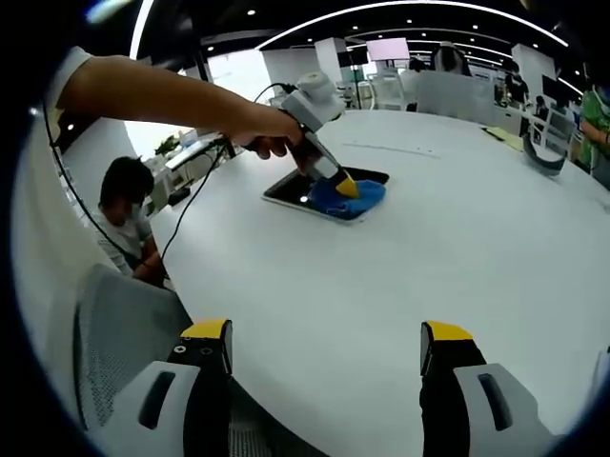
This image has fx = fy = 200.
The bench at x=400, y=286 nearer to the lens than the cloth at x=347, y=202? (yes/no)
Yes.
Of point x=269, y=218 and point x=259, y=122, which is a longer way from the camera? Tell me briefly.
The farther one is point x=269, y=218.
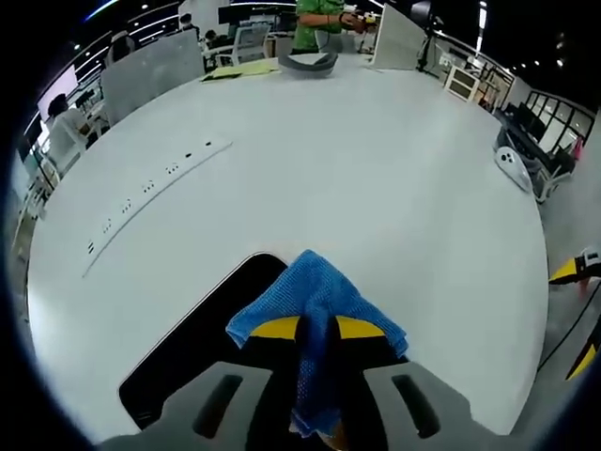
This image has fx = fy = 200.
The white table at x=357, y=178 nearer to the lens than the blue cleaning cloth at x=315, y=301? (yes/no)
No.
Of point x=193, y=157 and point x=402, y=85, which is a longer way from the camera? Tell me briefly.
The farther one is point x=402, y=85.
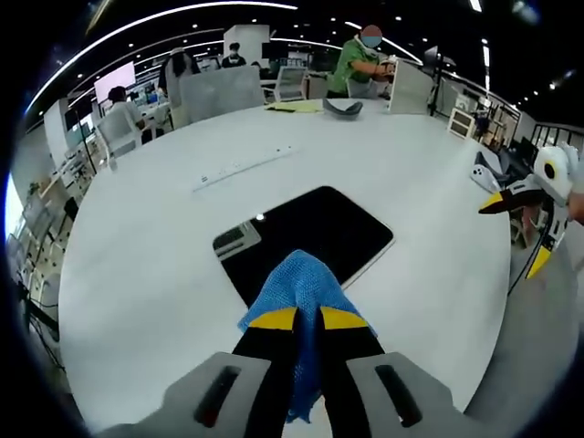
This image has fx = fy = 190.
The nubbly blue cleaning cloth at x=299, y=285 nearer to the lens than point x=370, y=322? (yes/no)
Yes.
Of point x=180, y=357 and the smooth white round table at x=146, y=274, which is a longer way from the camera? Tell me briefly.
The farther one is the smooth white round table at x=146, y=274.
